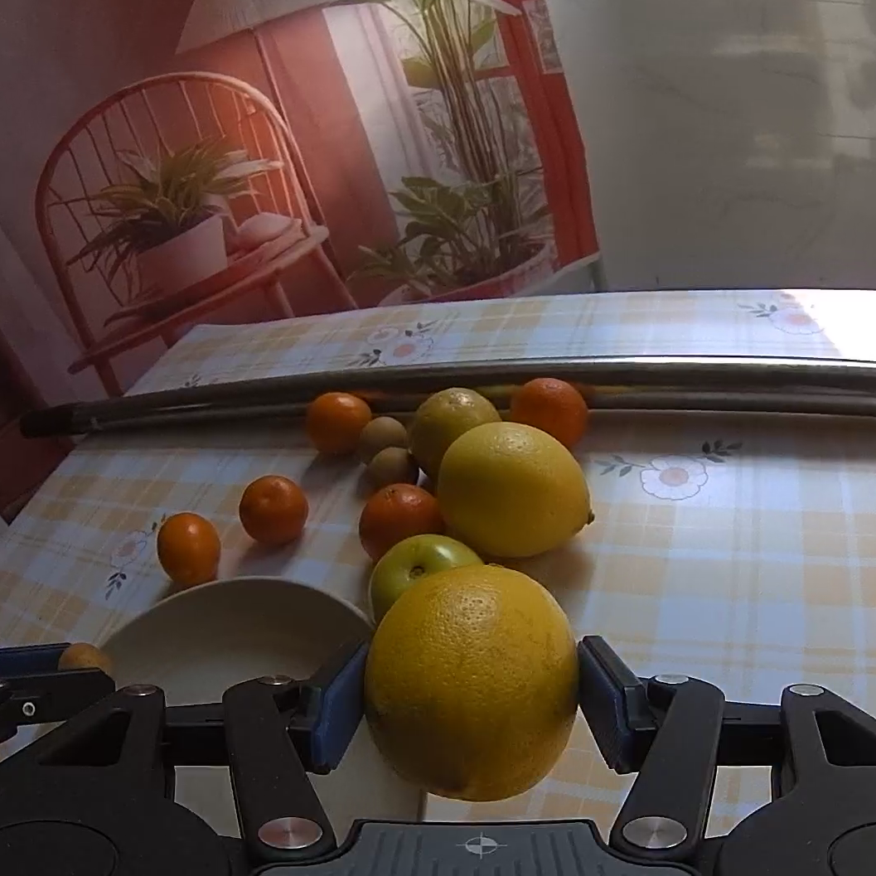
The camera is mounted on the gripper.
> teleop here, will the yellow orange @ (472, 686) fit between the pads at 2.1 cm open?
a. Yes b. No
b
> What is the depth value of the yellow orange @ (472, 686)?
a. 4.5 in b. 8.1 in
a
